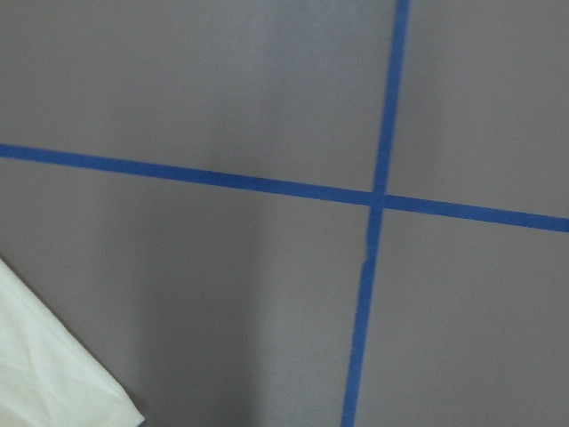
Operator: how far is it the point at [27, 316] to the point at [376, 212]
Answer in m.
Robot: About 0.267 m
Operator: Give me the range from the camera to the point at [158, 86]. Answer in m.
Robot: About 0.298 m
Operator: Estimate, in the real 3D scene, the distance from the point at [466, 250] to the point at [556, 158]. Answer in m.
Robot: About 0.092 m
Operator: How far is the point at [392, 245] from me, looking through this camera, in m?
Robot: About 0.298 m
